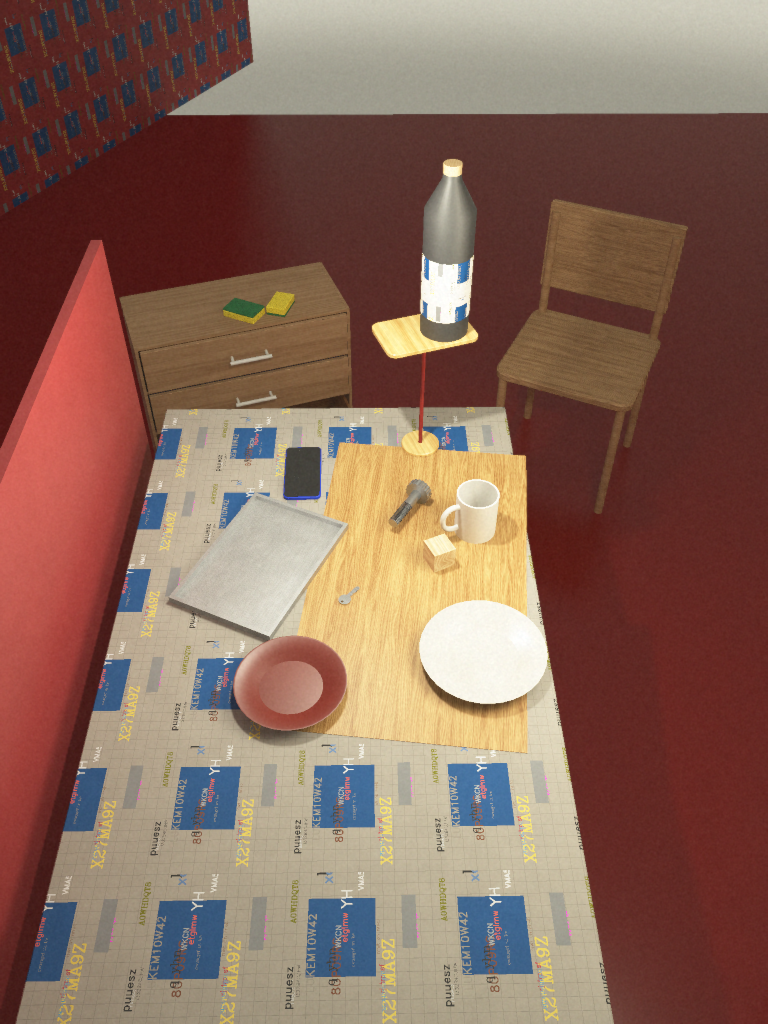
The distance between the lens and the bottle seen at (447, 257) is one hundred fifty-four centimetres.
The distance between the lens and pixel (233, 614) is one hundred fifty-five centimetres.
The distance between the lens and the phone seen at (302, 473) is one hundred eighty centimetres.
